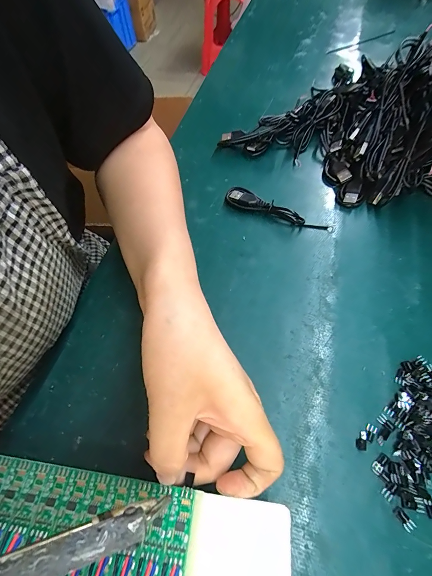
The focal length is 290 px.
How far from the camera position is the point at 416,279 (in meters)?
0.267

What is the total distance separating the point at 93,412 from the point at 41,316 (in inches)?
3.31

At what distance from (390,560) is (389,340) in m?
0.141

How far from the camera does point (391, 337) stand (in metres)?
0.240

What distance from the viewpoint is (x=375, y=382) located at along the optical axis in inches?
8.70

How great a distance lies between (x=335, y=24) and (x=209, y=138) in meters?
0.375

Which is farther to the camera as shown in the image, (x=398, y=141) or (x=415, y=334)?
(x=398, y=141)

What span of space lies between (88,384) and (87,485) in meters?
0.077

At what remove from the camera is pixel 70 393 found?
219mm

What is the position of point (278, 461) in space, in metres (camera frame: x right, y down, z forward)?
(0.034, 0.095, 0.158)

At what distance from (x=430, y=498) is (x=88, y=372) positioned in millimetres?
248

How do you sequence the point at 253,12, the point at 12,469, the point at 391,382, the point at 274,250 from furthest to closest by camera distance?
the point at 253,12 > the point at 274,250 > the point at 391,382 > the point at 12,469

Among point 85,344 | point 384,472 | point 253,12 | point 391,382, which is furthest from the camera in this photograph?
point 253,12

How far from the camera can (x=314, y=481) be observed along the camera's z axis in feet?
0.619

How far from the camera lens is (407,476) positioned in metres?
0.185

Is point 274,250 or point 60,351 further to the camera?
point 274,250

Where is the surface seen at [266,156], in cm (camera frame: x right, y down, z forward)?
(6.2, -16.1, 36.3)

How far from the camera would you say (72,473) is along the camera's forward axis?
0.163 m

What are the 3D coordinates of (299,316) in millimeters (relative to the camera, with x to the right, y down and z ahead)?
(70, 25, 250)

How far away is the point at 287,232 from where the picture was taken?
0.989 ft

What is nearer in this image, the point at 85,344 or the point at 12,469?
the point at 12,469

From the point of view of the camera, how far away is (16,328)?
0.160m

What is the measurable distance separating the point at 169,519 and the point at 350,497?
4.52 inches
